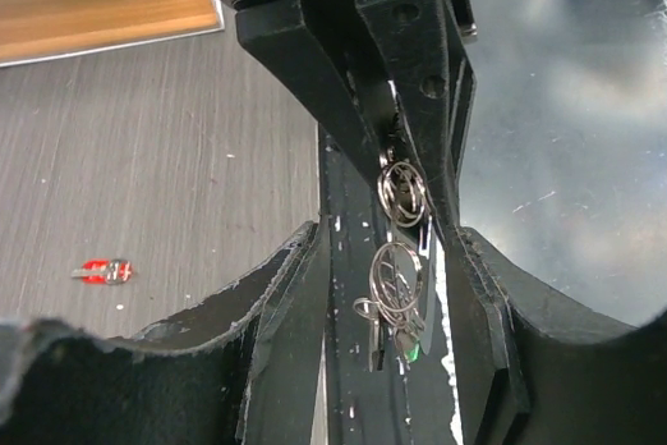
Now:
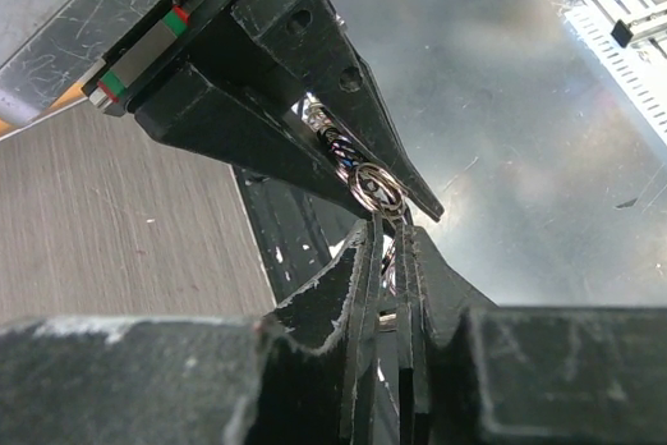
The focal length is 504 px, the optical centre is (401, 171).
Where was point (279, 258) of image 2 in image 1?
[337, 227]
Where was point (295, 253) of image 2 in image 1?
[354, 227]
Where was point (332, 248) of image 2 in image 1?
[390, 234]
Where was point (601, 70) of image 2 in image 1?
out of view
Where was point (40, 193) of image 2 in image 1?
[142, 102]
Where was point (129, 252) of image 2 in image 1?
[203, 178]
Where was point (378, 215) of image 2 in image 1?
moved
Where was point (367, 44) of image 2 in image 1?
[476, 56]
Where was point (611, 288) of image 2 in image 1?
hidden
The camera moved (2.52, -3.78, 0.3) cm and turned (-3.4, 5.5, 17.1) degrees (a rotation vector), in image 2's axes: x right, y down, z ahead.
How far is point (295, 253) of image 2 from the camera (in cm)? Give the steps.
Match in image 1: (354, 227)
Lens distortion: small
Without the rotation = (354, 227) rotated by (3.4, -5.5, -17.1) degrees = (320, 216)
Shift in y = 216 - 253 = -37 px
Pixels from centre = 216 - 171 = 45 px
Depth = (focal length * move down - pixels from centre * move ahead) / shift = (504 * (-3.78) - 45 * 0.3) / (-37) = (-1905.12 - 13.5) / (-37) = -1918.62 / (-37) = 51.9 cm
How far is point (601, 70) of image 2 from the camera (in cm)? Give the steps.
Match in image 1: out of view, so can't triangulate
Depth: about 63.1 cm
